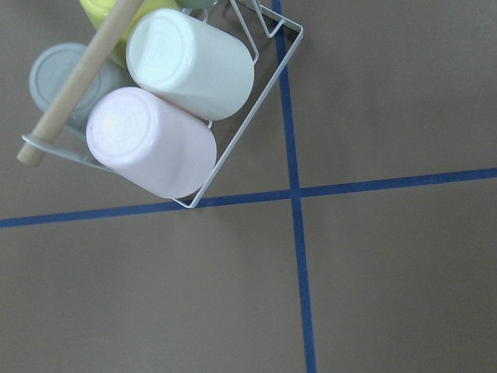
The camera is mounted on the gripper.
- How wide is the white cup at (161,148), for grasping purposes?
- 2.3 in
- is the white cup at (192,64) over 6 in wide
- no
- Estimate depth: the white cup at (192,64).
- 9.4 in
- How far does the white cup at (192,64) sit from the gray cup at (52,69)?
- 3.8 in
